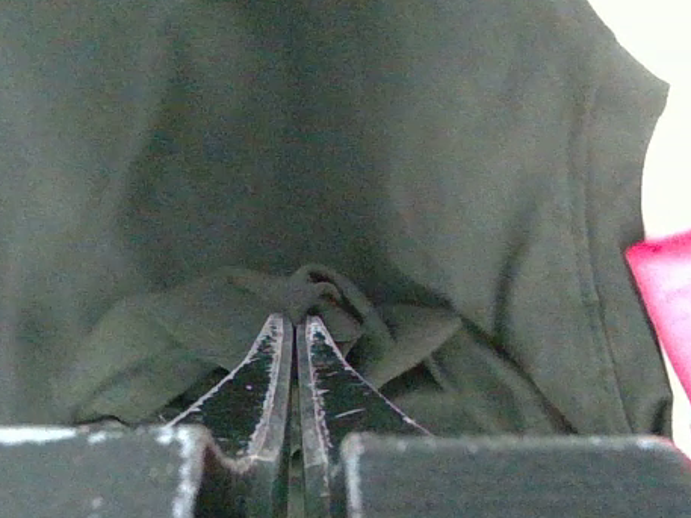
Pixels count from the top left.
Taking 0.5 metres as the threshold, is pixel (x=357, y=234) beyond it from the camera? No.
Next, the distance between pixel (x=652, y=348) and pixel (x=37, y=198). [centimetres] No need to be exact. 24 centimetres.
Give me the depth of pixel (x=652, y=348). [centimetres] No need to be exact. 20 centimetres.
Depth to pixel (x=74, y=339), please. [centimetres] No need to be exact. 26 centimetres.
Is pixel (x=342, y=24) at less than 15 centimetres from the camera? No.
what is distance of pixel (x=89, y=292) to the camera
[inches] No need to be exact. 10 inches.
